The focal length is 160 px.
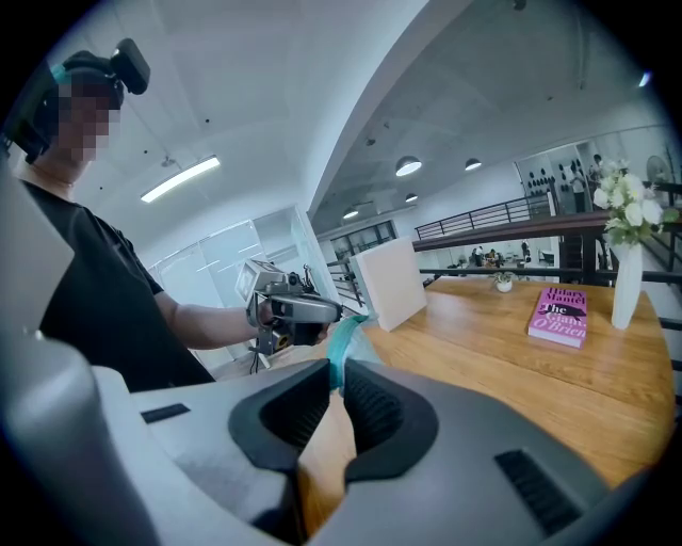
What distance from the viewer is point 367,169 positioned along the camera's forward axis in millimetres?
3669

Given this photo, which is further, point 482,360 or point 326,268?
point 326,268

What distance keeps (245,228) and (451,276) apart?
323.8 cm

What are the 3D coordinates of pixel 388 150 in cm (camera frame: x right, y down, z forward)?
(113.9, -306.4, 314.7)

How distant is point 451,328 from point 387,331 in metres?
0.24

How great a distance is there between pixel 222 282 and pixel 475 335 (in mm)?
3459

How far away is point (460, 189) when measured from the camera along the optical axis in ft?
13.46

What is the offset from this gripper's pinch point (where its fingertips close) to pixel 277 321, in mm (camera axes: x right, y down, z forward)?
(-97, 16, 148)

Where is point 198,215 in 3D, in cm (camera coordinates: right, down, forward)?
(-264.9, -119.8, 232.5)

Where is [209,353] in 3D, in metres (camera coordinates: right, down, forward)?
(-2.557, 1.436, 2.475)

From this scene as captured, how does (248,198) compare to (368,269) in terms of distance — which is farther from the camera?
(248,198)

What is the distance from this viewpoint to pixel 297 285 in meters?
0.30

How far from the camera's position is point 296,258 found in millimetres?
4557

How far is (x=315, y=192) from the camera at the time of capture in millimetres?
2254

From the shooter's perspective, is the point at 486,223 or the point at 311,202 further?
the point at 486,223

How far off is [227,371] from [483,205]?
7.70m

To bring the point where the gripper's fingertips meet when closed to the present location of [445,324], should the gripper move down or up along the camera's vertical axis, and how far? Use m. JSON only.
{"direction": "down", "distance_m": 0.103}

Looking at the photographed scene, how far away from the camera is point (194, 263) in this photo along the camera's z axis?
7.912ft

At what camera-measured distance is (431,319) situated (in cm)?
56.0

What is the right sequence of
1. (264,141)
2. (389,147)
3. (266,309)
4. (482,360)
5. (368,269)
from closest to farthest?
(266,309) < (482,360) < (368,269) < (264,141) < (389,147)

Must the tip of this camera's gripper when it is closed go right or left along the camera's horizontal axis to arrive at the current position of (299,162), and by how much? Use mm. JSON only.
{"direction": "left", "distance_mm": 674}

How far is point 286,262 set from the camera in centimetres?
448.5

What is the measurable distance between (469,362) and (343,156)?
1.99m

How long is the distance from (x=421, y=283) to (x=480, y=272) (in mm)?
439

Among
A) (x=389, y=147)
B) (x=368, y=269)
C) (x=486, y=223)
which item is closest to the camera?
(x=368, y=269)

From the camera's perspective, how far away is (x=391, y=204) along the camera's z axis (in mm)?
5225

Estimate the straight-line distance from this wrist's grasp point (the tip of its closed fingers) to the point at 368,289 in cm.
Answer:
51.7
